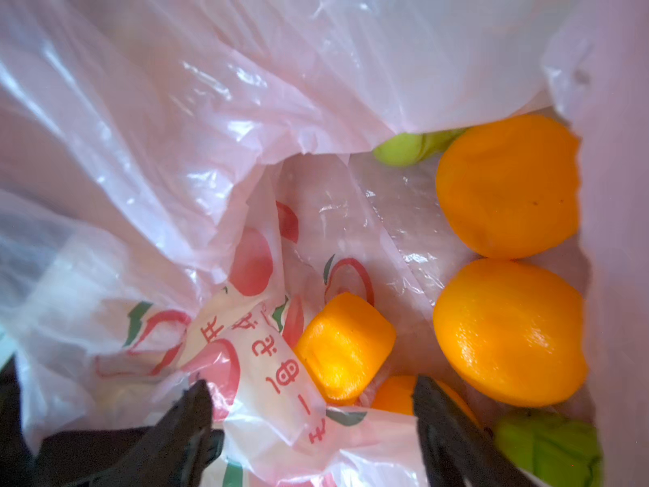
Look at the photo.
Suppose you drive the end effector forward by 10 cm. Would you still come up short of the orange seen at x=511, y=333? (Y/N) Answer: N
Does the end effector have to travel left to line up with the orange seen at x=511, y=333? (Y/N) Answer: N
